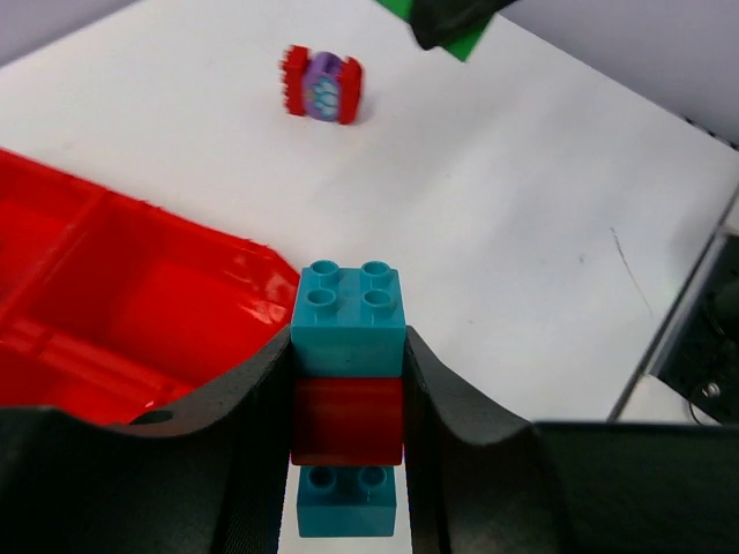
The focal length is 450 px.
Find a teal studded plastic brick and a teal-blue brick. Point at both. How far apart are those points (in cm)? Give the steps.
Teal studded plastic brick: at (342, 501), depth ≈ 13.3 cm
Teal-blue brick: at (348, 329), depth ≈ 12.3 cm
Gap across the image ≈ 5.2 cm
Depth gap = 13.3 - 12.3 = 1.0 cm
Total distance = √(gap across the image² + depth gap²) = √(5.2² + 1.0²) = 5.3 cm
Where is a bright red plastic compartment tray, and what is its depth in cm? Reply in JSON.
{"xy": [132, 302], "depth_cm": 37.9}
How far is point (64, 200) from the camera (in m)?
0.36
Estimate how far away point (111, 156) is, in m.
0.45
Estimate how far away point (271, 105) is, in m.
0.50
